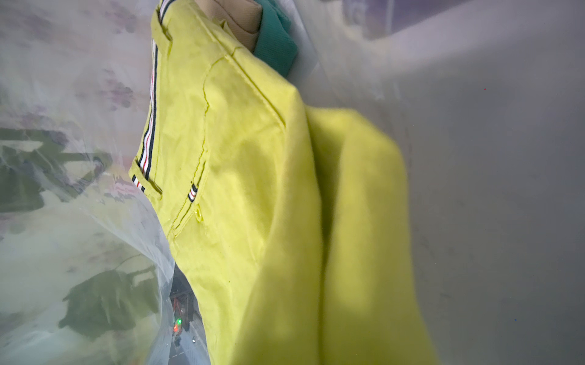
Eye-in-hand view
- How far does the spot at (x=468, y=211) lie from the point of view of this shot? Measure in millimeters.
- approximately 91 mm
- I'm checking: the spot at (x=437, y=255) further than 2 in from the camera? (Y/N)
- Y
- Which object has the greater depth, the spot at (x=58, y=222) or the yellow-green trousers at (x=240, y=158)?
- the spot at (x=58, y=222)
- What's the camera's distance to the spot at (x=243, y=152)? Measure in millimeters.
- approximately 112 mm
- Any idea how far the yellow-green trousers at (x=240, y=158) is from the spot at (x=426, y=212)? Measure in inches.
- approximately 3.9 in
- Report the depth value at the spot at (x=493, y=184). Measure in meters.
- approximately 0.085 m
